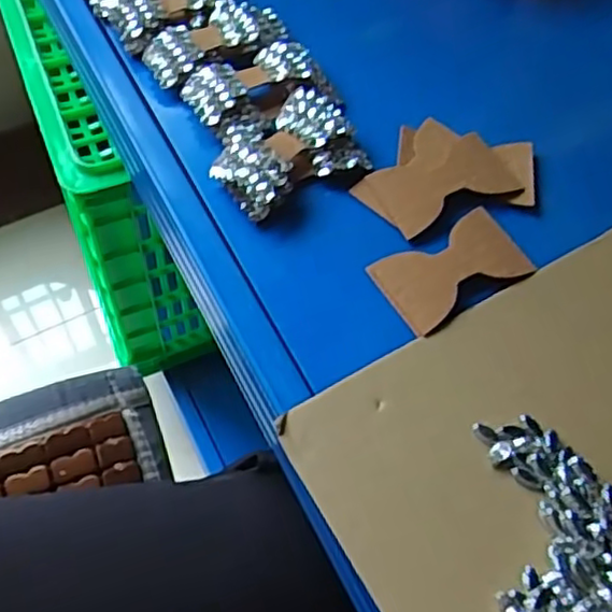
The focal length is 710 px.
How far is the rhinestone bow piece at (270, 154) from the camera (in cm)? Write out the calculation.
Opposite edges: (227, 190), (324, 95)
Physical span ≈ 8.1 cm
Apparent span = √((324 - 227)² + (190 - 95)²) = 136 px
Distance from the camera = focal length · physical span / apparent span = 710 · 8.1 / 136 = 42.3 cm
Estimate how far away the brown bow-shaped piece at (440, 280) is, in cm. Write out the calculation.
Opposite edges: (391, 306), (508, 236)
Physical span ≈ 7.5 cm
Apparent span = √((508 - 391)² + (306 - 236)²) = 136 px
Distance from the camera = focal length · physical span / apparent span = 710 · 7.5 / 136 = 39.2 cm
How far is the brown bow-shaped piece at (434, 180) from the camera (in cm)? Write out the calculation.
Opposite edges: (426, 119), (515, 194)
Physical span ≈ 6.9 cm
Apparent span = √((515 - 426)² + (194 - 119)²) = 116 px
Distance from the camera = focal length · physical span / apparent span = 710 · 6.9 / 116 = 42.2 cm
